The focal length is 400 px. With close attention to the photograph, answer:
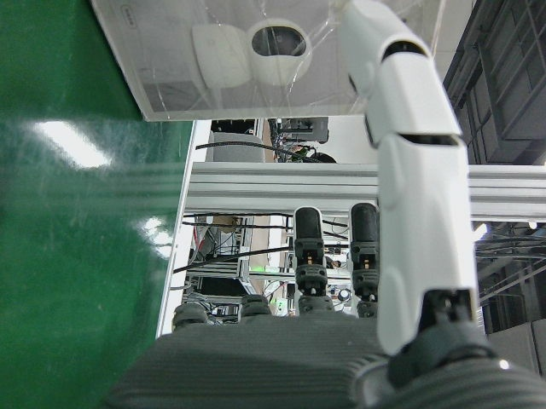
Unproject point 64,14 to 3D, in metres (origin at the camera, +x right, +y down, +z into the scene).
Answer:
(-0.086, -0.080, 0.162)

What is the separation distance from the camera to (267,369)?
98 mm

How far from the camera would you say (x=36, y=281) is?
15.0 cm

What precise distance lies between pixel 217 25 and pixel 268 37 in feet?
0.086

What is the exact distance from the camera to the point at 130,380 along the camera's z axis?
0.315 ft

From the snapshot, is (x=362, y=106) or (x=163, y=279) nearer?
(x=362, y=106)

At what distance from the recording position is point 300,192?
0.471m

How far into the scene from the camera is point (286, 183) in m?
0.475

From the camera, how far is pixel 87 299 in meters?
0.189

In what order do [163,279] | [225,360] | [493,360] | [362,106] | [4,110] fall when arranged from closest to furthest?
[493,360], [225,360], [4,110], [362,106], [163,279]

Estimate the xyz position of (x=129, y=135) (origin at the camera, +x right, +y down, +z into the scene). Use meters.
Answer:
(-0.083, -0.041, 0.228)

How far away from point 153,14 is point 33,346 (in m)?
0.156

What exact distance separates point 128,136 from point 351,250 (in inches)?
5.62

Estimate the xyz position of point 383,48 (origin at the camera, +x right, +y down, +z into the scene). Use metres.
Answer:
(0.028, -0.041, 0.102)

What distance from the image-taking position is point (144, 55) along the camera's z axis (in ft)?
0.693

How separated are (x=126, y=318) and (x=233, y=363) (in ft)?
0.511

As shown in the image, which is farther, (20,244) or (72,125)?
(72,125)

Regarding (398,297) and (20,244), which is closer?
(398,297)

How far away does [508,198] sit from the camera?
0.447 metres

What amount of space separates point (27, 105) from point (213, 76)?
10.8 cm

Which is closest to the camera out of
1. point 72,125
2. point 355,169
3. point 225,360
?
point 225,360

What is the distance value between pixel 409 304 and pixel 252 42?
0.166 meters

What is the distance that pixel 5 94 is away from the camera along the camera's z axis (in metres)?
0.128
